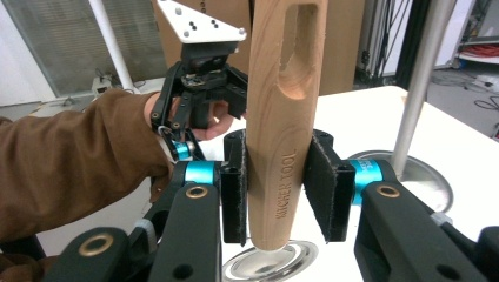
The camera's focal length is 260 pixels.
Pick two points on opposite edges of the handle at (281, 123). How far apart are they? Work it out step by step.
True size ≈ 2.2 cm
Edge pixels: (248, 120), (312, 126)
Apparent size = sqrt((312 - 248)^2 + (126 - 120)^2) = 64 px
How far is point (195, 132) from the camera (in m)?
0.322
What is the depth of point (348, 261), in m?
0.279
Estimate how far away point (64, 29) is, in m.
2.095
